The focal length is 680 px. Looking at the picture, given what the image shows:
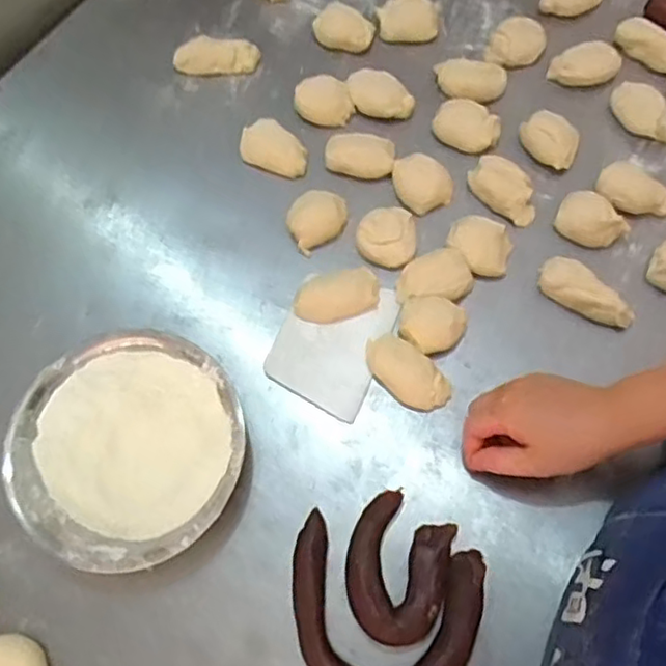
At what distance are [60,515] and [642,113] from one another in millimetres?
665

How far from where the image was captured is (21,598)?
1.824ft

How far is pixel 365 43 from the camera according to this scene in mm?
743

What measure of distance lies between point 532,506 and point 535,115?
384 mm

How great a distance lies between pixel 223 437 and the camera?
0.55 meters

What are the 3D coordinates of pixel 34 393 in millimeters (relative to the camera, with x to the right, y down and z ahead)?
(-251, 51, 568)

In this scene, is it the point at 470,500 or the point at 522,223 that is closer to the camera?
the point at 470,500

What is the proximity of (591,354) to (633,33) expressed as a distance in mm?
359

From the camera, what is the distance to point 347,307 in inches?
24.59

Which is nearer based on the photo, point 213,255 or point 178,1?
point 213,255

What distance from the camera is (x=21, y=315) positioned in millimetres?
671

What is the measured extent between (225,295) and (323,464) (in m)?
0.19

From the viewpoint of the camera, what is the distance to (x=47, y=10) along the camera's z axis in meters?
0.81

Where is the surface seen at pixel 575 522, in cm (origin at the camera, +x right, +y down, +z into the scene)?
(19.8, 15.5, 55.3)

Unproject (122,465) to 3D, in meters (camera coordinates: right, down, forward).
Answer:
(-0.176, 0.111, 0.566)

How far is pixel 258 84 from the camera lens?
2.436ft

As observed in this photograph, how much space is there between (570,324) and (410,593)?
0.28 m

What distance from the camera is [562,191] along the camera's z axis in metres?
0.67

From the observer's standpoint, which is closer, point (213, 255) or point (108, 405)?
point (108, 405)

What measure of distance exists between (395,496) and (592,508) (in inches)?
6.40

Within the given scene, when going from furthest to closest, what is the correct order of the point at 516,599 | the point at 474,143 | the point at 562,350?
the point at 474,143
the point at 562,350
the point at 516,599

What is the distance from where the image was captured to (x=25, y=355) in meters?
0.64

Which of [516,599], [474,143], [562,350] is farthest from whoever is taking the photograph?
[474,143]
